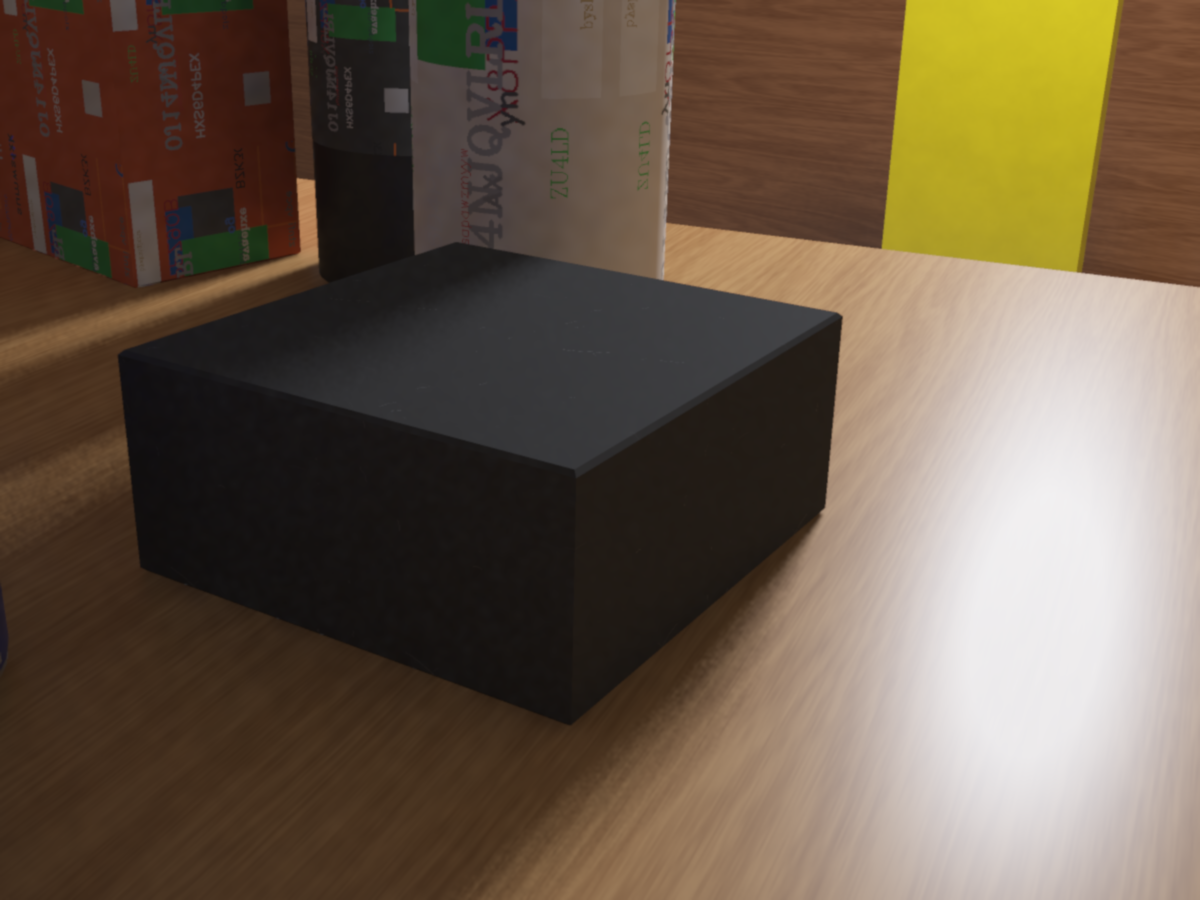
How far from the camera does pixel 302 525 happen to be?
226 millimetres

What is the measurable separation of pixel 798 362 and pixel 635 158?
0.336 feet

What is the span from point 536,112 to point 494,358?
105 mm

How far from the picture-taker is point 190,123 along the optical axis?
16.16 inches

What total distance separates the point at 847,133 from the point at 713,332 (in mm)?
2890

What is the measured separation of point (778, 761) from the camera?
0.20 metres

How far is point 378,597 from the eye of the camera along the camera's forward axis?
22.2cm

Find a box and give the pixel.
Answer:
[484,462]

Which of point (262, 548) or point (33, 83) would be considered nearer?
point (262, 548)

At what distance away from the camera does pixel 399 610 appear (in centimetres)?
22.0

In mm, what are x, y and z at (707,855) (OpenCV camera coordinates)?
(14, 51, 183)

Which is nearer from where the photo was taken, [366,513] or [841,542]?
[366,513]

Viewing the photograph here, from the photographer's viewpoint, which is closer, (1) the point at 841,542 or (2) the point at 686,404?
(2) the point at 686,404

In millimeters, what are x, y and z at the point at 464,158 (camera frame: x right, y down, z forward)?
(-31, -67, 332)

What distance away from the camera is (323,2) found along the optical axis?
390 millimetres

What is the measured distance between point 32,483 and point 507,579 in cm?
12.7

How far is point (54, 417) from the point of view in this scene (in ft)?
1.04

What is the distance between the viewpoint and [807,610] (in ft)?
0.80
